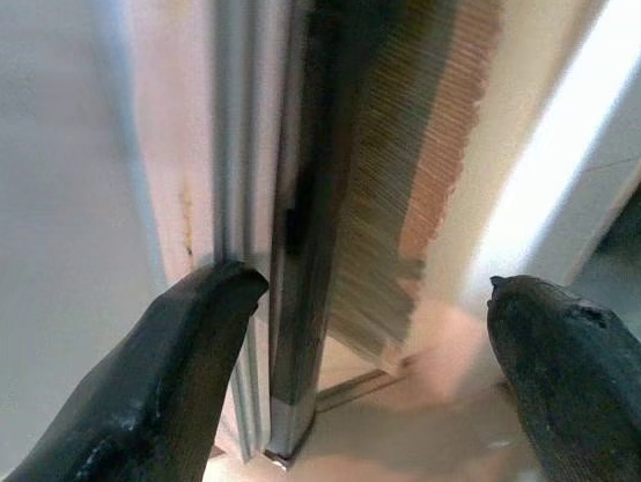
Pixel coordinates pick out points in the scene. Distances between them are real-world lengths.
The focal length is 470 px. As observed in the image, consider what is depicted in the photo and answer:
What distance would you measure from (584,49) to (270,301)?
20.47 inches

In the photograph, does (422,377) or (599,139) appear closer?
(599,139)

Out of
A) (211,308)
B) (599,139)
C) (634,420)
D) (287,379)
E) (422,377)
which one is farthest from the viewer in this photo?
(422,377)

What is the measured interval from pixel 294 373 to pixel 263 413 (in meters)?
0.018

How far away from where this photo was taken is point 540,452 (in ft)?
0.269

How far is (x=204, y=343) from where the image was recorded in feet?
0.245

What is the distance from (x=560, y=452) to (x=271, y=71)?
0.257ft

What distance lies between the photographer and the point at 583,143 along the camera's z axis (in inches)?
20.86

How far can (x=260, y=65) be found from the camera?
7.9 centimetres

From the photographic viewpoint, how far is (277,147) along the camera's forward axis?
90 millimetres

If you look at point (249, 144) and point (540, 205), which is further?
point (540, 205)

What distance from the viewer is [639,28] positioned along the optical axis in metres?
0.449

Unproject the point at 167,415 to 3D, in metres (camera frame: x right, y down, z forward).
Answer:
(-0.020, 0.023, 0.063)

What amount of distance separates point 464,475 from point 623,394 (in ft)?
2.928

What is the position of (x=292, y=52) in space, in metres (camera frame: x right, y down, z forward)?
(-0.005, -0.033, 0.082)

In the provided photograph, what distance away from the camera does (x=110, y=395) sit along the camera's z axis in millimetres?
61

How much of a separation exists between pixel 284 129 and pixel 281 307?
0.048m

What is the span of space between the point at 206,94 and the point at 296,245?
0.042m

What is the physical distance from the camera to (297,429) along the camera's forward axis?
5.94 inches

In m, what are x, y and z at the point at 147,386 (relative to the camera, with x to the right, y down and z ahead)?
(-0.023, 0.019, 0.062)

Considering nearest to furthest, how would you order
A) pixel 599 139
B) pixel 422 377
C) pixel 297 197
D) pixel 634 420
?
pixel 634 420
pixel 297 197
pixel 599 139
pixel 422 377

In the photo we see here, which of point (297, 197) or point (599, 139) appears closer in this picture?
point (297, 197)

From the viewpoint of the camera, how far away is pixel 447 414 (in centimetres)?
86.4
